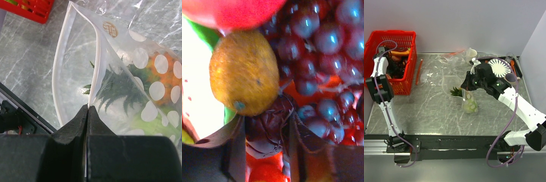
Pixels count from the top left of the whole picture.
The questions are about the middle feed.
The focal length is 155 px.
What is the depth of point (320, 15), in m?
0.11
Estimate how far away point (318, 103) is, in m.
0.16
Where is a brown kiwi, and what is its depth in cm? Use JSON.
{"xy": [244, 73], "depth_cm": 10.2}
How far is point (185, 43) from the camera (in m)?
0.13
